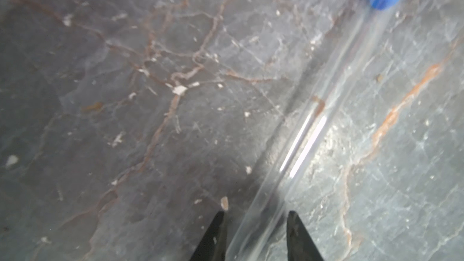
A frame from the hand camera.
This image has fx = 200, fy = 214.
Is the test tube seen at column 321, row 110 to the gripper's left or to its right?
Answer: Right.
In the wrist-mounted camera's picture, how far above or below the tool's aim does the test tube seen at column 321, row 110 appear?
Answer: 44 millimeters up.
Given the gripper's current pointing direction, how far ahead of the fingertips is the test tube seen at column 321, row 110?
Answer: 26 millimeters.
